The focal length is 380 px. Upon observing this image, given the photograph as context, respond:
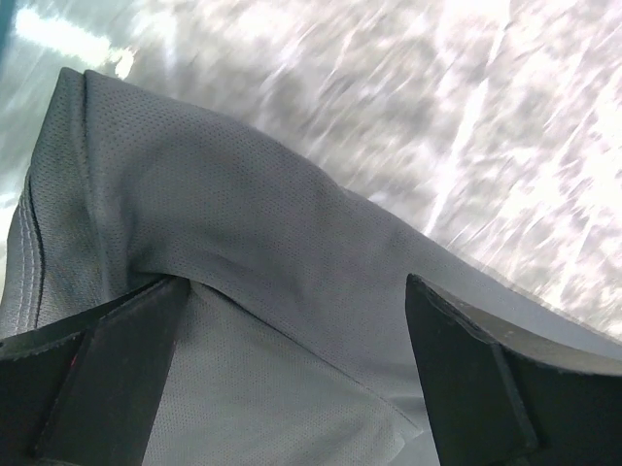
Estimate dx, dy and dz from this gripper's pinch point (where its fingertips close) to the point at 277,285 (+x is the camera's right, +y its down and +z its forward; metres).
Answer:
(-0.008, 0.004, 0.015)

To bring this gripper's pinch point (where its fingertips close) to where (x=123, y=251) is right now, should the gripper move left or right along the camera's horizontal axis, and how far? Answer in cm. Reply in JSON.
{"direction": "left", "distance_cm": 6.0}

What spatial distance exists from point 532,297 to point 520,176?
79 millimetres

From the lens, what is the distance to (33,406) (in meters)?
0.068

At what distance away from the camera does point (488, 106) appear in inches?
6.70

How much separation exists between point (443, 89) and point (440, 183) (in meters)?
0.041

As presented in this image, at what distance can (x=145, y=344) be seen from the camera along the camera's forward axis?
0.113 metres

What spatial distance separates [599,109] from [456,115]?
3.40 inches

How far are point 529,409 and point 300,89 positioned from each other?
0.402 ft

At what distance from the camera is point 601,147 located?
0.656ft

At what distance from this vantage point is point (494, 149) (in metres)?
0.179

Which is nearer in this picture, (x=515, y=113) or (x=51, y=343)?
(x=51, y=343)

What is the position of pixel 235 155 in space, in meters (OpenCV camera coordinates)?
(-0.027, -0.029, 0.138)

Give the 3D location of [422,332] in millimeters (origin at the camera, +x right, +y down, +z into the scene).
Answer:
(37, 32, 125)

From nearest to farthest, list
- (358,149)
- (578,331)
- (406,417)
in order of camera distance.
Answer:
(358,149), (406,417), (578,331)

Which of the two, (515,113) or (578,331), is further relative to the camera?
(578,331)

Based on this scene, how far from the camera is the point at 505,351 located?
0.074 meters

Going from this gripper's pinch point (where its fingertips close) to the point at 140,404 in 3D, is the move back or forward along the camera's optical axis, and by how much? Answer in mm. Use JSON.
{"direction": "back", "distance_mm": 39}

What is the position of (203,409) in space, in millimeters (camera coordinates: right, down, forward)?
(-48, 78, 171)

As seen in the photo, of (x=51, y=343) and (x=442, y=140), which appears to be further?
(x=442, y=140)

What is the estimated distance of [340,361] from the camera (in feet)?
0.622

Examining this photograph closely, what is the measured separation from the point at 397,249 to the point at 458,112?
67 millimetres

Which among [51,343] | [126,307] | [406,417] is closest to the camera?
[51,343]

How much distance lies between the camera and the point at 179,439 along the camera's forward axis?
6.74 inches

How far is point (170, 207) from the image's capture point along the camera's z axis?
0.136m

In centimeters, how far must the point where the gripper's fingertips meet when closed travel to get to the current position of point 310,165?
4.6

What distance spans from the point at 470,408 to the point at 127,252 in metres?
0.119
